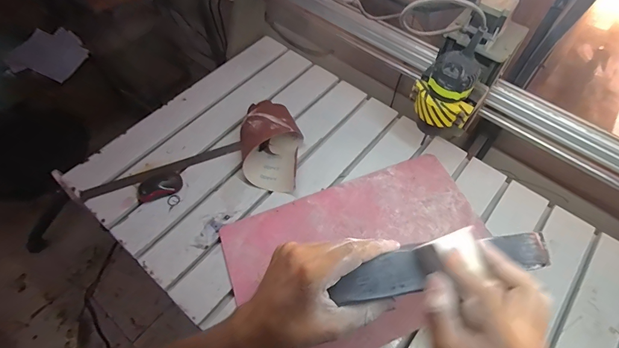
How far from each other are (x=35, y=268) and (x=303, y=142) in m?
1.491

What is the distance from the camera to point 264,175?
2.710ft

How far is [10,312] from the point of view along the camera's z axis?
57.66 inches

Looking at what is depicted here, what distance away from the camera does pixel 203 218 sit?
2.534 feet

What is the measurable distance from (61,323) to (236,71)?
1264 mm

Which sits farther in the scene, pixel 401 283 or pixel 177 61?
pixel 177 61

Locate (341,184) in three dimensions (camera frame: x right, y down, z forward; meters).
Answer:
(0.075, 0.024, 0.794)

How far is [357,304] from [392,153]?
0.606 metres

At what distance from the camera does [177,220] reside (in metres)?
0.774

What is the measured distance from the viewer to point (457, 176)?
81.6 centimetres

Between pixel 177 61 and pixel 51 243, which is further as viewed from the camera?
pixel 177 61

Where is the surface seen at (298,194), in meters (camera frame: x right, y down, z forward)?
(-0.023, 0.046, 0.783)

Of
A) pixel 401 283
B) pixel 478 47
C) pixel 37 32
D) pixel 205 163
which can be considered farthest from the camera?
pixel 37 32

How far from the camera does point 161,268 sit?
0.714 metres

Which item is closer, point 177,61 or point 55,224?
point 55,224

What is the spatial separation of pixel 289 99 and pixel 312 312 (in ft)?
2.340

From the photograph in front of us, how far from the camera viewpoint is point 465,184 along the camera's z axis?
0.804 meters

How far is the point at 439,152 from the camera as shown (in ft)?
2.791

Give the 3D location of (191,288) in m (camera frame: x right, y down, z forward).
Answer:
(-0.235, 0.228, 0.695)

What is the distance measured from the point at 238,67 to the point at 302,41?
285mm

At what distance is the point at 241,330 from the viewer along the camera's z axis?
0.312m

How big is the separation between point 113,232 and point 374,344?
1.929 ft

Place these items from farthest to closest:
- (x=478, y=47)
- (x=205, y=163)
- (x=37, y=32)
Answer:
(x=37, y=32) > (x=205, y=163) > (x=478, y=47)
